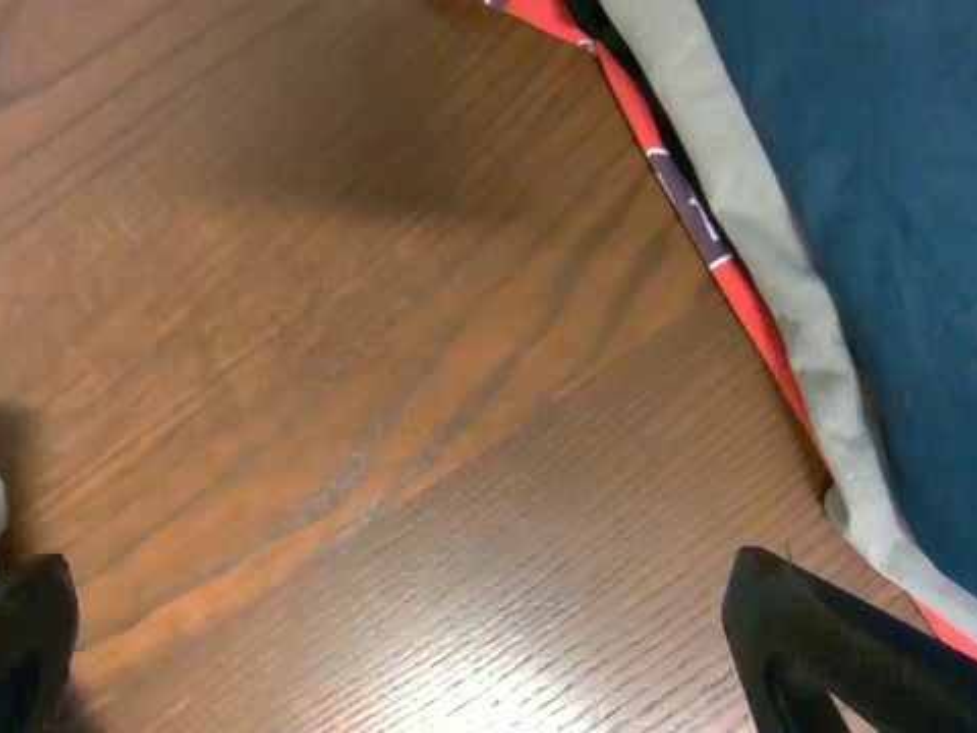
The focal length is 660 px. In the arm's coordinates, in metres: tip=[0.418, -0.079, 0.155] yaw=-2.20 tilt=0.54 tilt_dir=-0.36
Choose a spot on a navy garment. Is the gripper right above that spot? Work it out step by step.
Navy garment: pixel (896, 90)
Where the gripper would land: (464, 494)
Error right in the image ≈ 0.129 m
Error up in the image ≈ 0.124 m
Image right, in the arm's axes = (cos(yaw), sin(yaw)) = (cos(-2.20), sin(-2.20)) = (-0.589, -0.808)
Image up, in the arm's axes = (-sin(yaw), cos(yaw)) = (0.808, -0.589)
Move = error right × image right + error up × image up = 0.129 × (-0.589, -0.808) + 0.124 × (0.808, -0.589) = (0.024, -0.177) m
Target = tip + move = (0.418, -0.079) + (0.024, -0.177) = (0.442, -0.256) m
Length of the move = √(0.024² + (-0.177)²) = 0.179 m
Lined up (within 0.02 m)? 0.179 ≥ 0.02, so no
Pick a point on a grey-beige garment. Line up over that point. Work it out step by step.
Grey-beige garment: pixel (752, 192)
Where the gripper would land: (464, 494)
Error right in the image ≈ 0.095 m
Error up in the image ≈ 0.101 m
Image right, in the arm's axes = (cos(yaw), sin(yaw)) = (cos(-2.20), sin(-2.20)) = (-0.589, -0.808)
Image up, in the arm's axes = (-sin(yaw), cos(yaw)) = (0.808, -0.589)
Move = error right × image right + error up × image up = 0.095 × (-0.589, -0.808) + 0.101 × (0.808, -0.589) = (0.026, -0.136) m
Target = tip + move = (0.418, -0.079) + (0.026, -0.136) = (0.444, -0.215) m
Length of the move = √(0.026² + (-0.136)²) = 0.138 m
Lined up before moving (within 0.02 m)? 0.138 ≥ 0.02, so no
